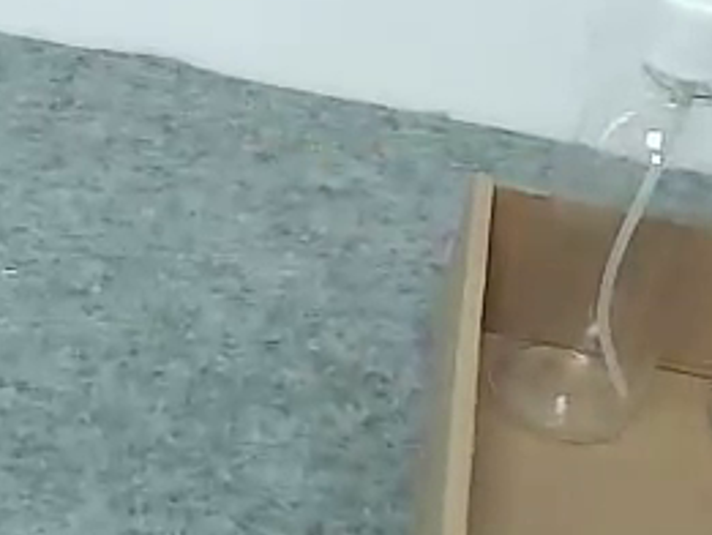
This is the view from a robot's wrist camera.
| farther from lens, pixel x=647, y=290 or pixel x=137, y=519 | Pixel x=647, y=290. |
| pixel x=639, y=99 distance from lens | 31.0 centimeters. |
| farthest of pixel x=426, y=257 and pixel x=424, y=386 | Pixel x=426, y=257. |
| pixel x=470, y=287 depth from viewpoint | 31.5 centimeters. |
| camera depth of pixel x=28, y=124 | 45.3 centimeters. |
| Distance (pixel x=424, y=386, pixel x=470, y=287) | 5.9 centimeters. |
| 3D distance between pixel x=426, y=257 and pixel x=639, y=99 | 12.7 centimeters. |
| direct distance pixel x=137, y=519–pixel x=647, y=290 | 16.2 centimeters. |
